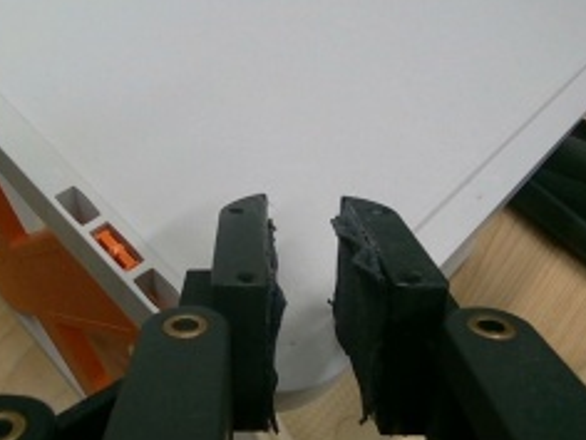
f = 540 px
the white shelf near [247, 75] camera distance: 16 centimeters
pixel [281, 123] camera range: 15 centimeters
lens-to-pixel [224, 279] distance: 8 centimeters
estimated depth of pixel [36, 8]: 16 centimeters
pixel [343, 90] depth estimate: 16 centimeters
pixel [353, 73] z-depth: 17 centimeters
pixel [443, 152] camera range: 15 centimeters
pixel [378, 349] distance from viewpoint: 8 centimeters
